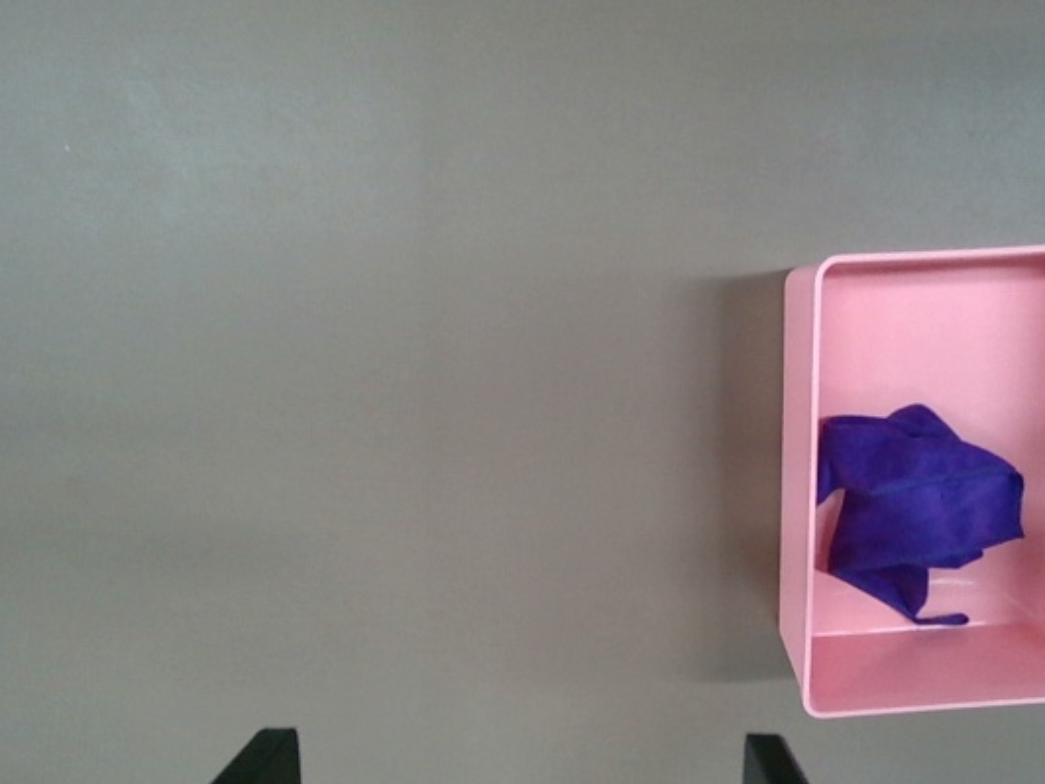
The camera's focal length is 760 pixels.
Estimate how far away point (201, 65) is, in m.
0.51
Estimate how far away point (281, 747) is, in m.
0.14
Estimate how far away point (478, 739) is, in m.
0.66
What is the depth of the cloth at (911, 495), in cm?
58.4
